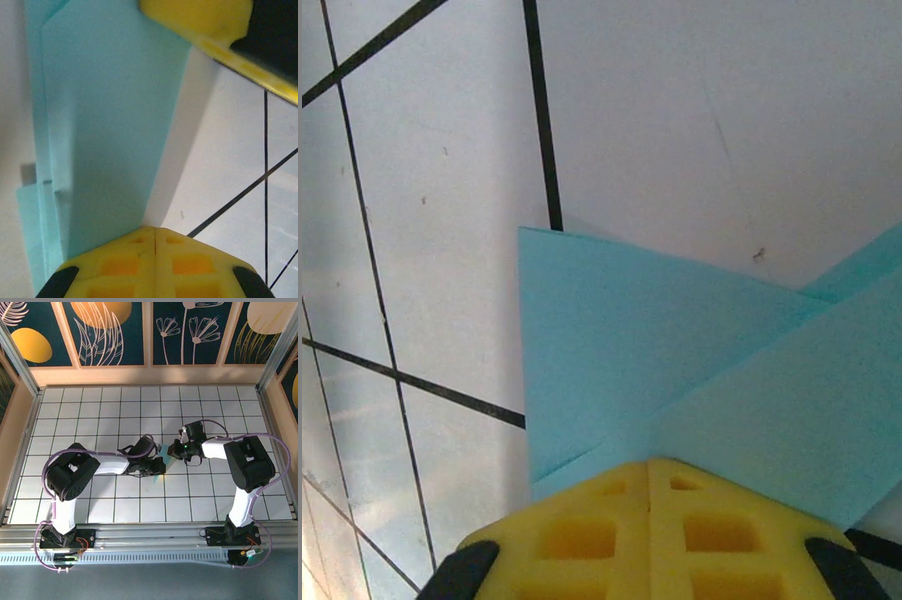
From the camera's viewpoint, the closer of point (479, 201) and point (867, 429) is point (867, 429).
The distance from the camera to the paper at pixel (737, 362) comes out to 7.5 cm.
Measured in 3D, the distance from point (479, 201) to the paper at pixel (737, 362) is 7.4 cm.
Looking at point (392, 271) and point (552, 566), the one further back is point (392, 271).
